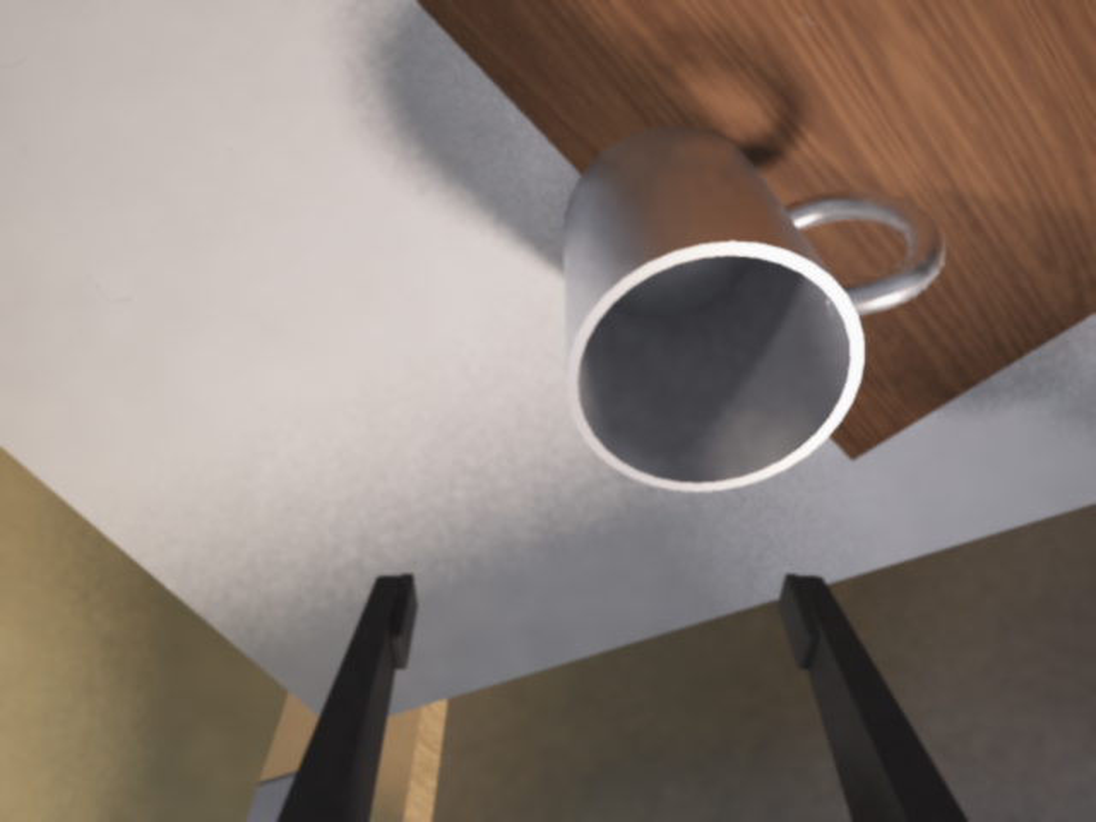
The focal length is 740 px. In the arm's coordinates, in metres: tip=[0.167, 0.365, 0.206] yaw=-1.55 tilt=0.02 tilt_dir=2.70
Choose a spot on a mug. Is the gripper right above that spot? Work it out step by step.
Mug: at (714, 326)
Where the gripper would land: (576, 229)
Offset right in the picture ~ 0.055 m
Offset up in the picture ~ -0.033 m
Picture right, in the arm's axes = (cos(yaw), sin(yaw)) = (cos(-1.55), sin(-1.55)) = (0.021, -1.000)
Picture up, in the arm's axes = (-sin(yaw), cos(yaw)) = (1.000, 0.021)
Move = offset right * picture right + offset up * picture up = 0.055 * (0.021, -1.000) + (-0.033) * (1.000, 0.021) = (-0.032, -0.056) m
Target = tip + move = (0.167, 0.365) + (-0.032, -0.056) = (0.135, 0.309) m
Length of the move = sqrt((-0.032)**2 + (-0.056)**2) = 0.064 m
Lined up (within 0.02 m)? 0.064 >= 0.02, so no
